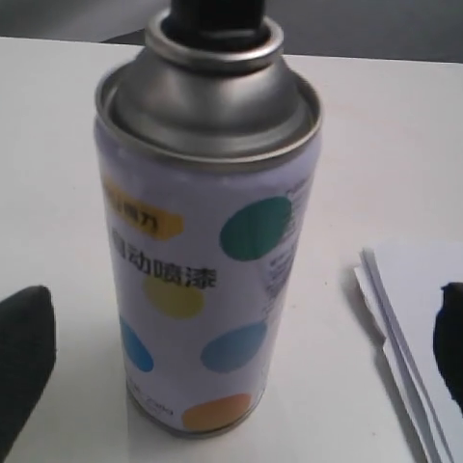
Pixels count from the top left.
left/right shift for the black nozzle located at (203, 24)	0.010 meters left
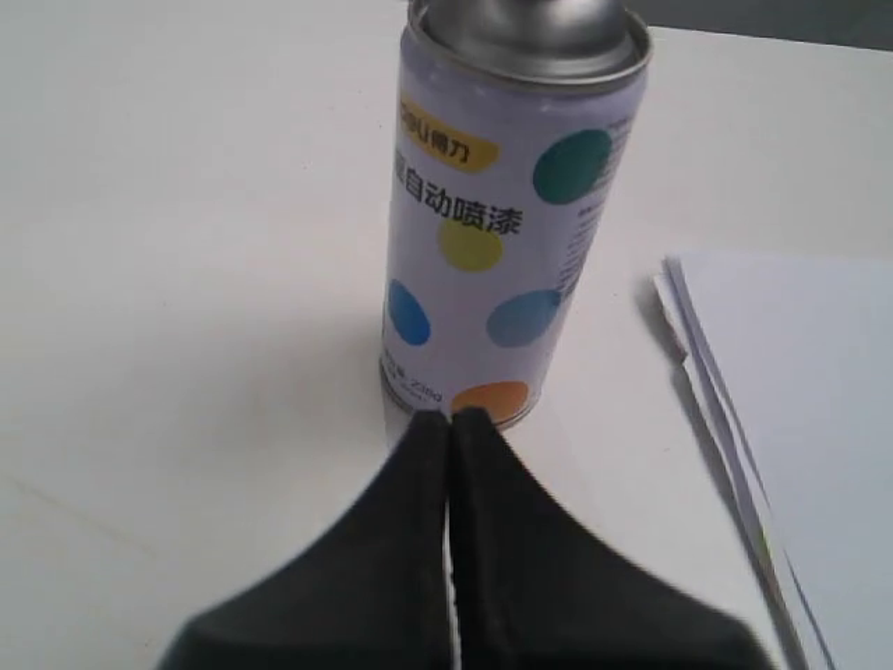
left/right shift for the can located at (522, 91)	0.015 meters right
